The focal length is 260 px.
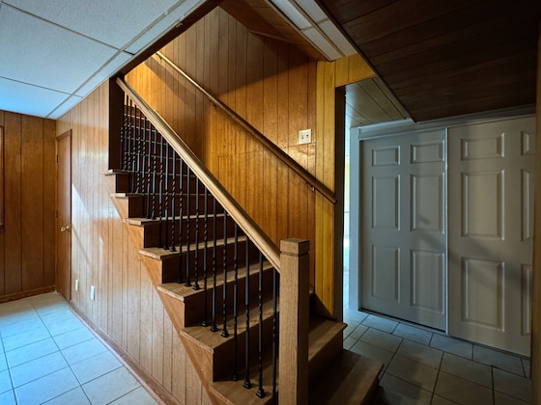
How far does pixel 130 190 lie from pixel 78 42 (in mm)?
1095

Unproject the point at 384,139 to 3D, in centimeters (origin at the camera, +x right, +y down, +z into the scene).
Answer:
(127, -71, 291)

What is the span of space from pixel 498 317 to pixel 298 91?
2.66m

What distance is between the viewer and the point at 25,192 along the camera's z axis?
125 inches

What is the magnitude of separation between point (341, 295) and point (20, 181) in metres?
3.96

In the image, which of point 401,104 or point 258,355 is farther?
point 401,104

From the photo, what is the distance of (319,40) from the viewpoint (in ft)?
5.42

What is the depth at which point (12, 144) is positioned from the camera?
3.05 meters

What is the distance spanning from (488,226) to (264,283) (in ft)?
6.82

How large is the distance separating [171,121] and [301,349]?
3.18 meters

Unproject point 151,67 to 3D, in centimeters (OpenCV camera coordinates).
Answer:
(-164, -185, 347)

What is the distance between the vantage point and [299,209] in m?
2.19

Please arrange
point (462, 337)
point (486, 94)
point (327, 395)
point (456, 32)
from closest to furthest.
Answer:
point (456, 32), point (327, 395), point (486, 94), point (462, 337)

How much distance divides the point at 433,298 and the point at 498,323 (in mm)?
495

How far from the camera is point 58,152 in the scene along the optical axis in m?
3.33

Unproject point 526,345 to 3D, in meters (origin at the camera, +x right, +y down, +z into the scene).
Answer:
(2.15, 1.21, 2.26)

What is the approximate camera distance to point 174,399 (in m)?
1.60

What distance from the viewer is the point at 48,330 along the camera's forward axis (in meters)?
2.49

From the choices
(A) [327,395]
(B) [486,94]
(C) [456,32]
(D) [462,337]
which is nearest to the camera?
(C) [456,32]

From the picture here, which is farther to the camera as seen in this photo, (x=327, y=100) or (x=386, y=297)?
(x=386, y=297)

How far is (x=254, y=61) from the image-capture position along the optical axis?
8.12 ft

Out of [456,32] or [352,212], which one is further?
[352,212]

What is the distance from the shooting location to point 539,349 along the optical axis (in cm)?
105
